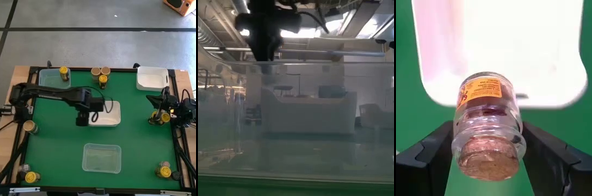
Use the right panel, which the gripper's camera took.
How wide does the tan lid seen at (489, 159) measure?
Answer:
2.6 cm.
